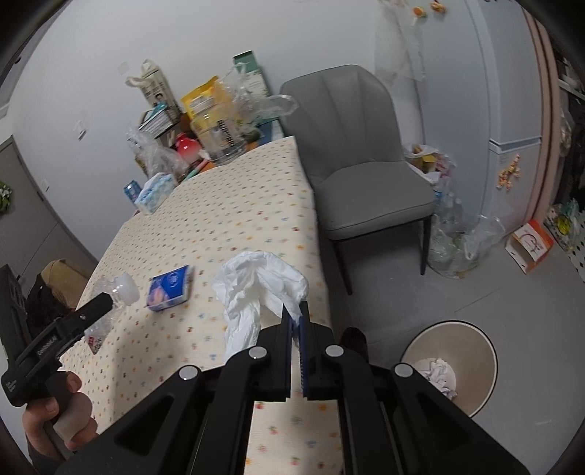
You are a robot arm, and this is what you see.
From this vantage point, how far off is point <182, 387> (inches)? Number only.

2.2

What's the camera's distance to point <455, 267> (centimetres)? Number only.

81.0

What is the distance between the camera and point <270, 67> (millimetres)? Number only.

758

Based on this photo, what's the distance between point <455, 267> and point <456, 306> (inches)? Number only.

6.8

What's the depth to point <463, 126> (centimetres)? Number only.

62.7

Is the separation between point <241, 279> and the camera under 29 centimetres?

Yes.

